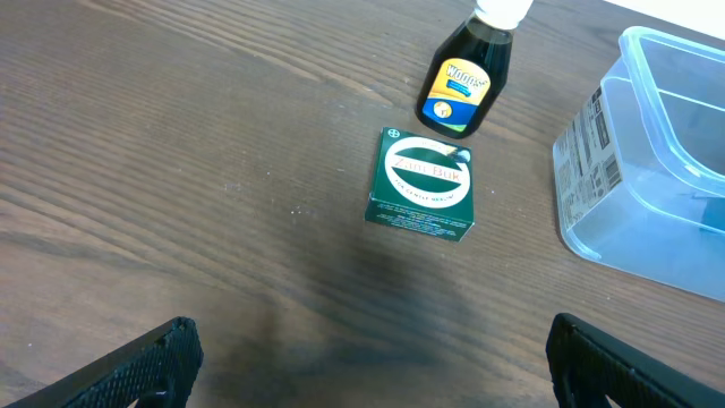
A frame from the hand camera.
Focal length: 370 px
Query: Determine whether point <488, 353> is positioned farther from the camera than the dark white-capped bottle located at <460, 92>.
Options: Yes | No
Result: No
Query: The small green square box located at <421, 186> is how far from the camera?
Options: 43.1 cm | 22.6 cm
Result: 22.6 cm
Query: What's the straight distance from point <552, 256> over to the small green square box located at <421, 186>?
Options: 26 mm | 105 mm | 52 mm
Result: 105 mm
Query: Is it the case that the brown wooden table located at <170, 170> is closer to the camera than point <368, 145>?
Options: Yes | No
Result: Yes
